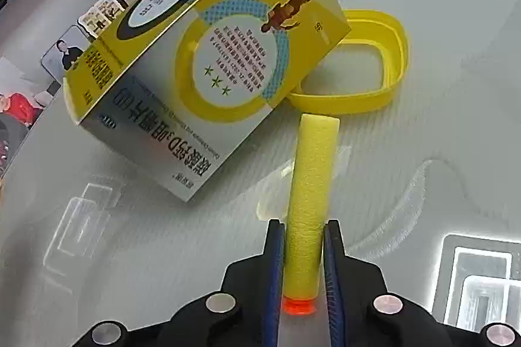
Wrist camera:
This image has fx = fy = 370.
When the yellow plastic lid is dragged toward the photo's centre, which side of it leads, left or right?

left

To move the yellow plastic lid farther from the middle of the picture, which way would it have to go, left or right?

right

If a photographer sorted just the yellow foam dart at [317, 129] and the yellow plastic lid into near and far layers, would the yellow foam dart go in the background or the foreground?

the foreground

